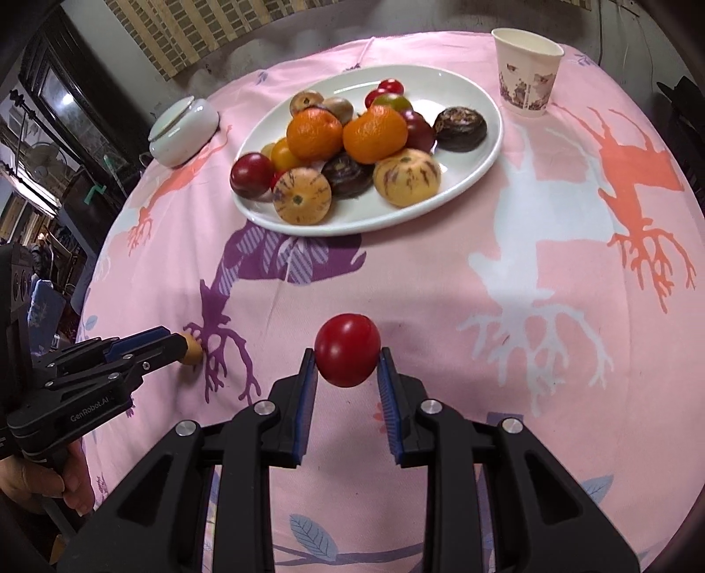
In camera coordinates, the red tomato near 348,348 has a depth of 0.11 m.
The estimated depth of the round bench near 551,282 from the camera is 0.14 m.
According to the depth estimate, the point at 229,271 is 0.22 m from the camera.
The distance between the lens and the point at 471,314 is 0.15 m.
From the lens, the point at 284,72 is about 0.38 m away.
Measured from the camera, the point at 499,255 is 0.16 m away.
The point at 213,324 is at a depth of 0.21 m.
